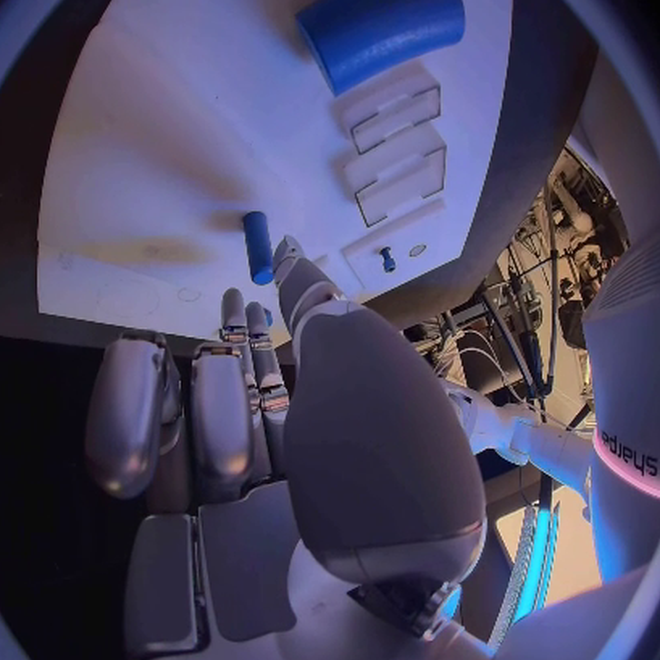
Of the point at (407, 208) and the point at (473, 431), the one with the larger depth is the point at (473, 431).
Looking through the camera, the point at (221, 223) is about 13.6cm away.
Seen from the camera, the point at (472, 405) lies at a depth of 35.9cm.
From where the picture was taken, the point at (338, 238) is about 20.1cm away.
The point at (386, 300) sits 40.0cm from the camera.
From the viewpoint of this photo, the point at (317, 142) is 11.3cm away.
